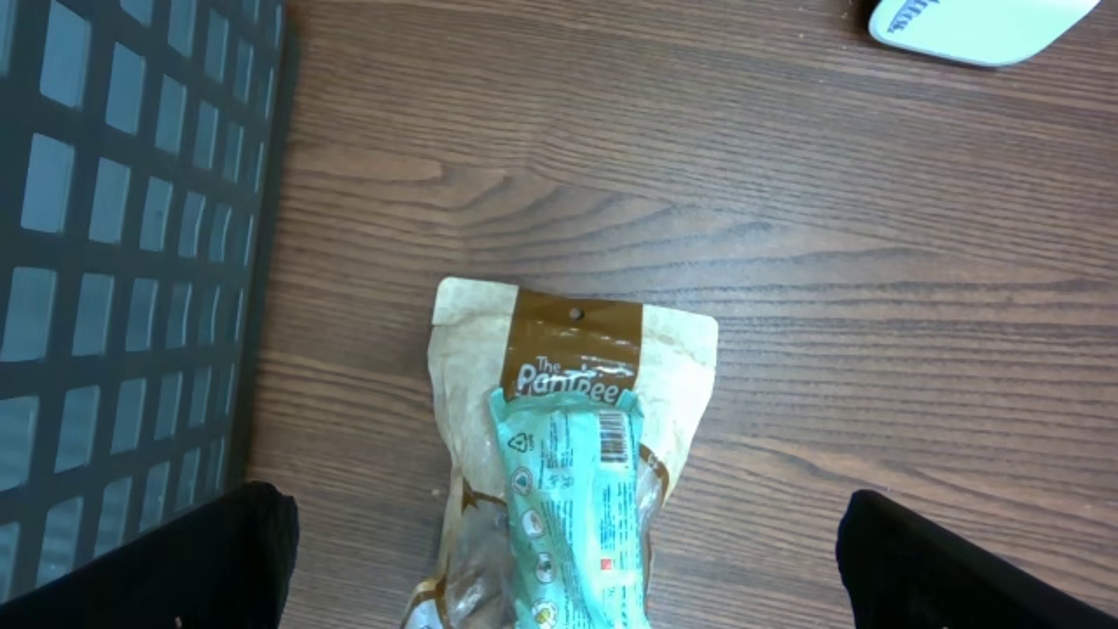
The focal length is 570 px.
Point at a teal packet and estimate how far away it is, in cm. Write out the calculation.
Position in the image: (568, 437)
Edges: (508, 510), (635, 507)
Size in the image = sqrt((635 - 508)^2 + (510 - 507)^2) = 127 px
Actual size ≈ 6.0 cm
Distance = focal length * actual size / size in the image = 570 * 6.0 / 127 = 26.9 cm
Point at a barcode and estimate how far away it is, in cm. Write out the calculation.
Position in the image: (612, 418)
Edges: (614, 411), (614, 462)
Size in the image = 462 - 411 = 51 px
Actual size ≈ 2.4 cm
Distance = focal length * actual size / size in the image = 570 * 2.4 / 51 = 26.8 cm
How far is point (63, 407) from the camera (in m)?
0.17
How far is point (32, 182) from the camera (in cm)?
15.0
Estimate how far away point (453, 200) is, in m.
0.32
